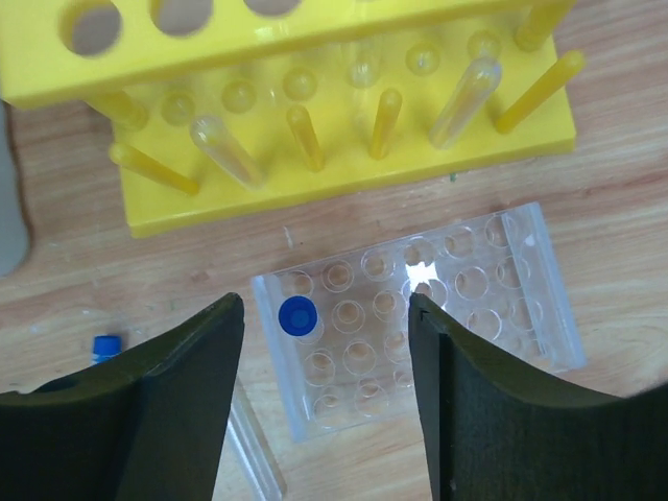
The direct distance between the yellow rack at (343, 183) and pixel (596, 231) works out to 13 cm.
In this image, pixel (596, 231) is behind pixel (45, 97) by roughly 7 cm.
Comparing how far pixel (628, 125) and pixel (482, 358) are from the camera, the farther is pixel (628, 125).
